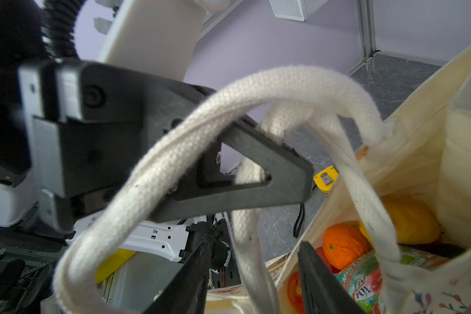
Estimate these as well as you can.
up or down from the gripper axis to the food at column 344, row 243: Down.
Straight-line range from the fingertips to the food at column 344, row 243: 25.9 cm.
